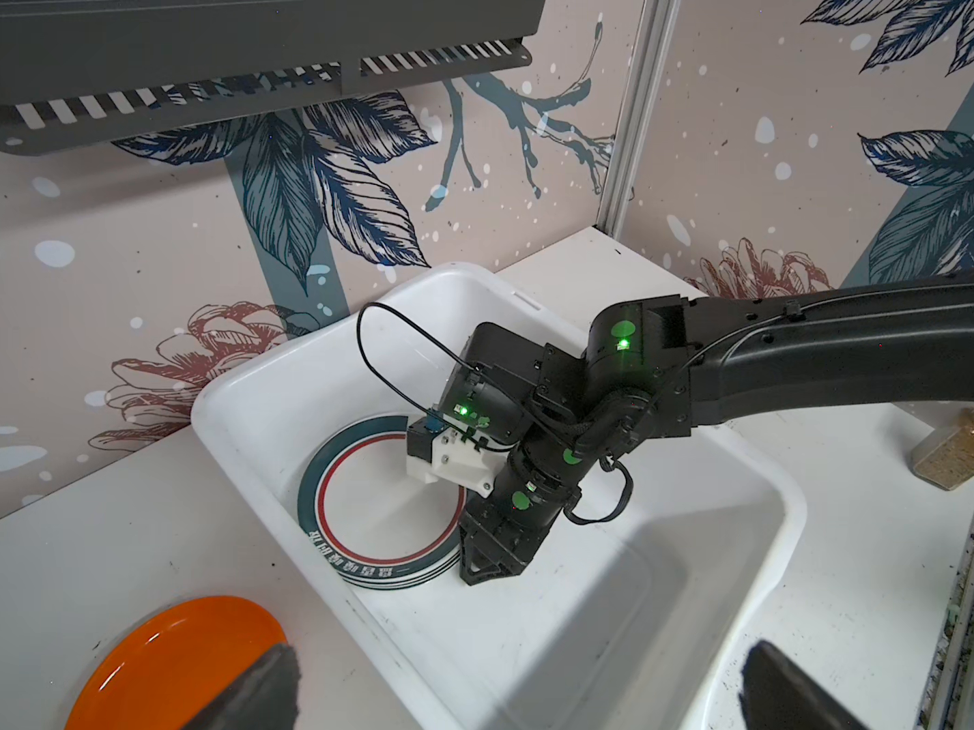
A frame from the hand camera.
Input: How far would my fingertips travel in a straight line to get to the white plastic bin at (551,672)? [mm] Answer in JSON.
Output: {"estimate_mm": 353}
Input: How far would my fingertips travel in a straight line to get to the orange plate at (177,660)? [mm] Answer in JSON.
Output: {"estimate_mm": 418}
